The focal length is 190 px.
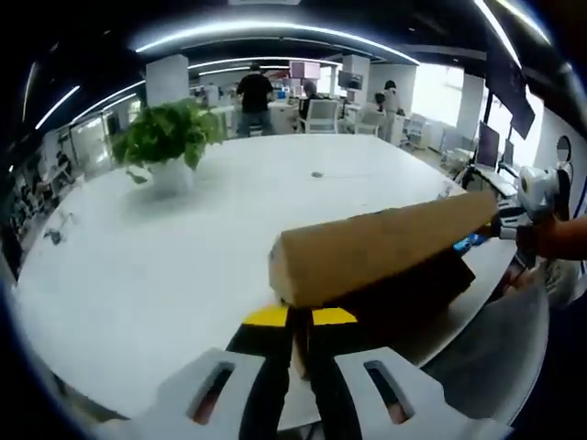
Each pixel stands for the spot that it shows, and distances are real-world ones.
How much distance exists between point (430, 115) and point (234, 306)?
221.46 inches

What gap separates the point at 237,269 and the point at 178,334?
165 millimetres

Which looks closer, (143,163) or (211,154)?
(143,163)

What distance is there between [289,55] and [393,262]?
7162mm

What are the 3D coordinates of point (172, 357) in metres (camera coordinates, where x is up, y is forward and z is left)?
(-0.209, 0.184, 0.191)

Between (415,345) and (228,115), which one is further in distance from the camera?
(228,115)

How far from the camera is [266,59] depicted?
4.574 meters

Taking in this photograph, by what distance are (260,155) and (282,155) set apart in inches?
3.78

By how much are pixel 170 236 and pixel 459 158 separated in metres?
2.860

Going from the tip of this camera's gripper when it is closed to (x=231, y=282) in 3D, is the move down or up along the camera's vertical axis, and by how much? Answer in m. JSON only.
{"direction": "down", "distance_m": 0.062}

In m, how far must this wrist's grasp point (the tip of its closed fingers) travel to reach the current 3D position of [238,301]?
0.206

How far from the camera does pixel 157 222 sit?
1.391 ft

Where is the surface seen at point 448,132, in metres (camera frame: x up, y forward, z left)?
(2.080, 3.333, -3.565)

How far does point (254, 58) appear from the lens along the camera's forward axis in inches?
174.26

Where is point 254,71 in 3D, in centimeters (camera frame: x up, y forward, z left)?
(213.3, 217.3, 67.3)

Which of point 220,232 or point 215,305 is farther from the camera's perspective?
point 220,232

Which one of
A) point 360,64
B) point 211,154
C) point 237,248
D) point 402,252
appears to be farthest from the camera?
point 360,64

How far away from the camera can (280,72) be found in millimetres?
4700

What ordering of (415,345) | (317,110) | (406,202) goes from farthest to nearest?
(317,110), (406,202), (415,345)

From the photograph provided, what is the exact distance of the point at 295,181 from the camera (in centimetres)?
60.5

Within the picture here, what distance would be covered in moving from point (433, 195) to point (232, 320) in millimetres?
731

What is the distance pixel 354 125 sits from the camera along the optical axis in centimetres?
292.8

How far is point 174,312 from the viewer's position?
247 mm

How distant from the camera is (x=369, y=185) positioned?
0.611 m

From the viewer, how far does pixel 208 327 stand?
0.238 meters

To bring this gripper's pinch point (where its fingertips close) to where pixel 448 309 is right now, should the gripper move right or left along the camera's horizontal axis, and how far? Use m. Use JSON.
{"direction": "right", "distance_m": 0.283}

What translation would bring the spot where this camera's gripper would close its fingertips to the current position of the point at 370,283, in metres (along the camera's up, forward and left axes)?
(0.015, -0.027, -0.041)
